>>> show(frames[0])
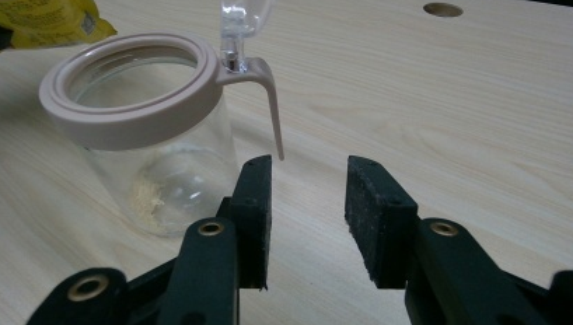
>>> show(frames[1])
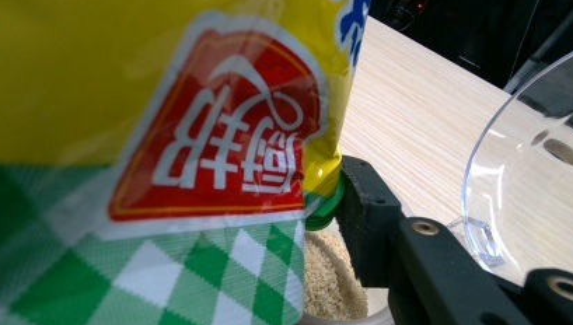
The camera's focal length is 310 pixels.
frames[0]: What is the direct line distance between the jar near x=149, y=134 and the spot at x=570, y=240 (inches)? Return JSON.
{"answer_in": 9.3}
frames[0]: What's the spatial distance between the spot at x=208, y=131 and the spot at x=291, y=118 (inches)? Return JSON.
{"answer_in": 4.5}
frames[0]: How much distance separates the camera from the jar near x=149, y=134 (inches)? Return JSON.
{"answer_in": 4.9}
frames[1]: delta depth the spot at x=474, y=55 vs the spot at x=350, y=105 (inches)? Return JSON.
{"answer_in": 55.5}
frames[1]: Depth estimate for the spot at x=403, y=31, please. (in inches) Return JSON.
{"answer_in": 74.4}
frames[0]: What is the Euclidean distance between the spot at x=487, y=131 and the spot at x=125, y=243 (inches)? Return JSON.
{"answer_in": 10.8}
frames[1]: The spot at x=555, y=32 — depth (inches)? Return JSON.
{"answer_in": 48.9}
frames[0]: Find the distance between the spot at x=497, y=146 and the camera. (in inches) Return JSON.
{"answer_in": 9.1}
